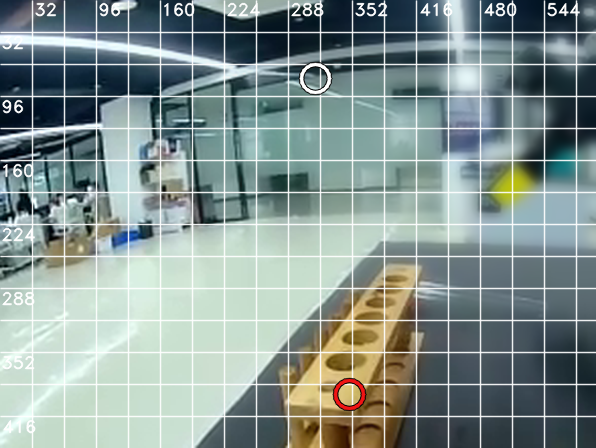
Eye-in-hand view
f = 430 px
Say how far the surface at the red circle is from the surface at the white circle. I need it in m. About 6.31 m.
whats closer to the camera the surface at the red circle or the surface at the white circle The surface at the red circle.
